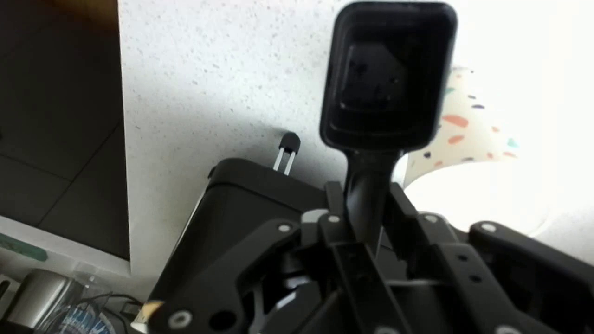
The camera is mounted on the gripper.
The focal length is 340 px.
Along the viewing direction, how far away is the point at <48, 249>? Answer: 0.846 metres from the camera.
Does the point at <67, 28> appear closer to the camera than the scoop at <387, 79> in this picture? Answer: no
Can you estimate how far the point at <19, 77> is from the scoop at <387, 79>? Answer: 1.365 metres
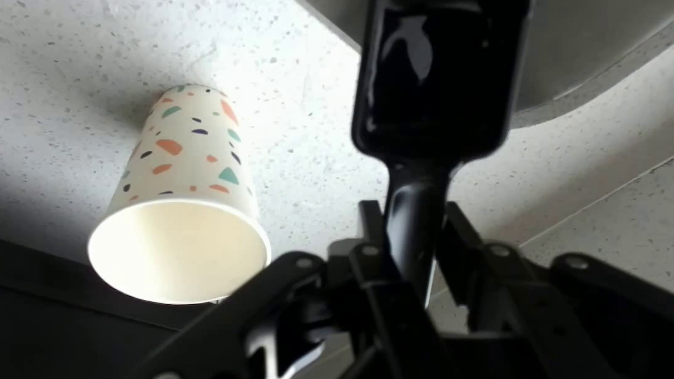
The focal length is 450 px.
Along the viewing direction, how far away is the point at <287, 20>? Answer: 0.262 metres from the camera.
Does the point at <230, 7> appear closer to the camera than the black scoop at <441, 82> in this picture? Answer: no
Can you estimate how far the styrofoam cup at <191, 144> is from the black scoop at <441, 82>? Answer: 0.146 metres
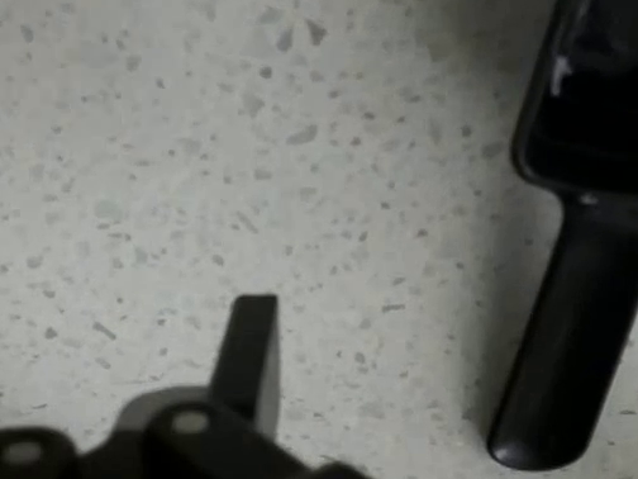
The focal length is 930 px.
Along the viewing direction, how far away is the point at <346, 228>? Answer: 0.195 metres from the camera.
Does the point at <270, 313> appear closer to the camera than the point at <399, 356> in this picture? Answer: yes
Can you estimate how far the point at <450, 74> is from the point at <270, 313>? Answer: 0.059 metres
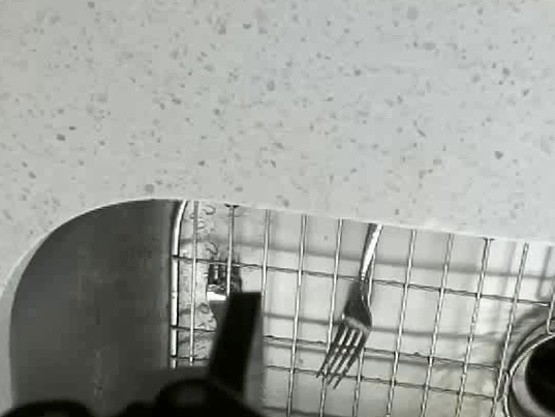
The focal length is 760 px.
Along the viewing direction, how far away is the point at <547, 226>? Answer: 0.309 metres from the camera.
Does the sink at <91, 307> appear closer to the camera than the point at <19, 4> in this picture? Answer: no
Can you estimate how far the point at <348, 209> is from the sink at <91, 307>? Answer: 0.235 metres
